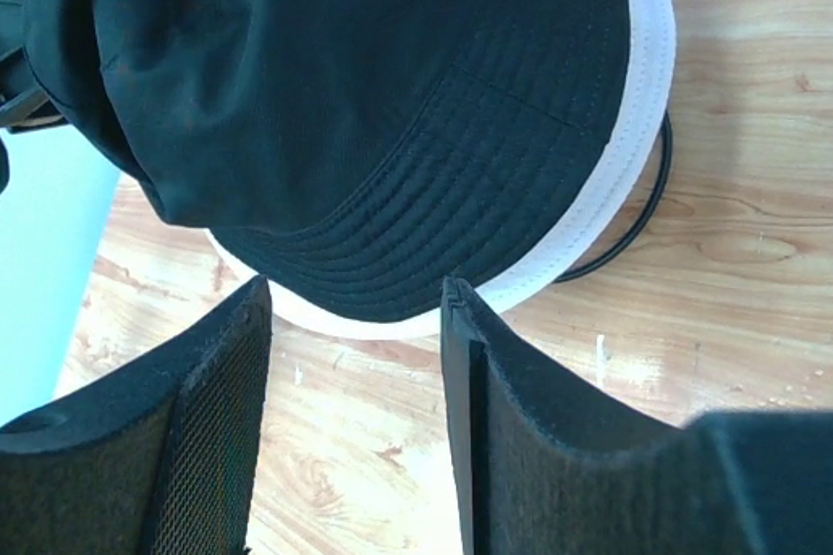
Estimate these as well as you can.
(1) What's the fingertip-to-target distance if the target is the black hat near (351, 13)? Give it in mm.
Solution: 96mm
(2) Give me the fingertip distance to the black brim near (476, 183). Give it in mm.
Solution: 92mm
